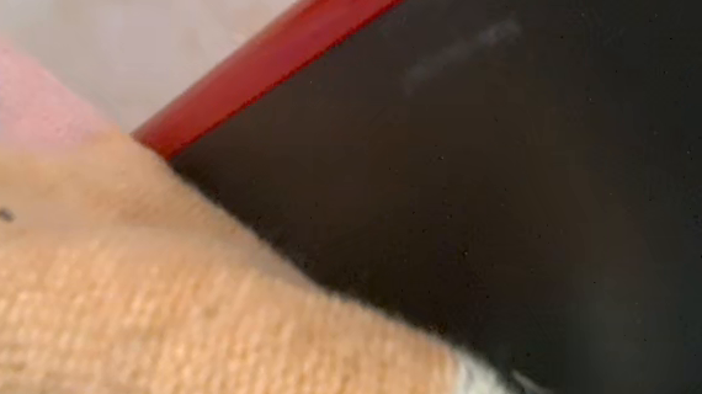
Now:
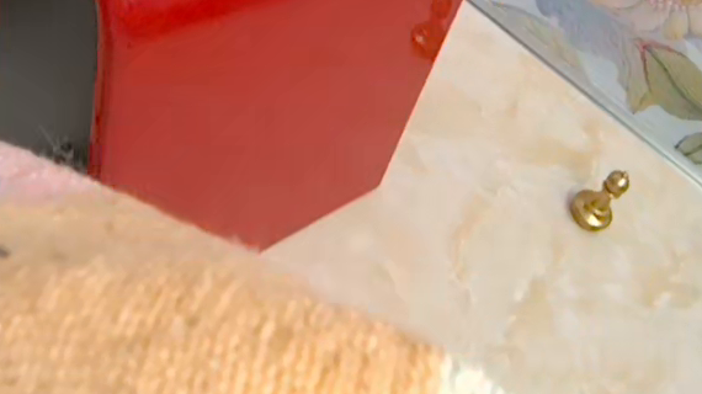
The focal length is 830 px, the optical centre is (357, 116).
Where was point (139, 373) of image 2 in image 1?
moved
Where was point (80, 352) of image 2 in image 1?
moved
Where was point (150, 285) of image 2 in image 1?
moved
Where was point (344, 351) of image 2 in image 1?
moved
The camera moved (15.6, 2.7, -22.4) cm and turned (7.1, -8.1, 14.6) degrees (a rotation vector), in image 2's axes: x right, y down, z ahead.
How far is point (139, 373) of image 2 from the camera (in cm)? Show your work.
Same point in image 1: it moved, so can't triangulate
Depth ≈ 7.4 cm
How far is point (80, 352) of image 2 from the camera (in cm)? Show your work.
Same point in image 1: it moved, so can't triangulate
Depth ≈ 7.5 cm
